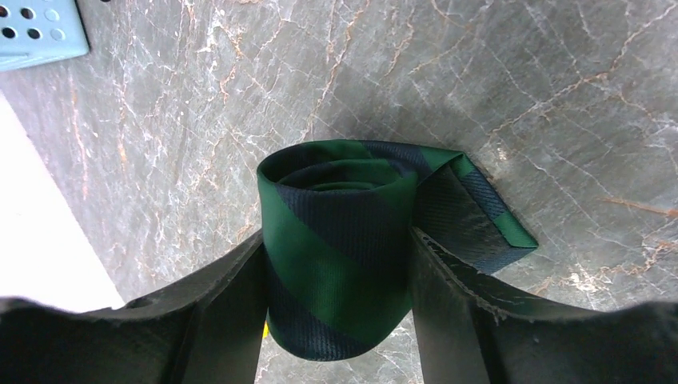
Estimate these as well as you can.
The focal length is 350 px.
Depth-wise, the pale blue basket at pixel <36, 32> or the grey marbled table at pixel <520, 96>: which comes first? the grey marbled table
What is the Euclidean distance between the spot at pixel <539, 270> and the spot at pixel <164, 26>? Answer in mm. 270 millimetres
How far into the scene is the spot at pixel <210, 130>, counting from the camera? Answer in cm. 24.4 centimetres
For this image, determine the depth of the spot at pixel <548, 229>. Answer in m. 0.134 metres
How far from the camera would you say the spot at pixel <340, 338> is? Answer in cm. 12.1 centimetres
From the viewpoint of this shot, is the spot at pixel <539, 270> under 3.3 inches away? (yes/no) no
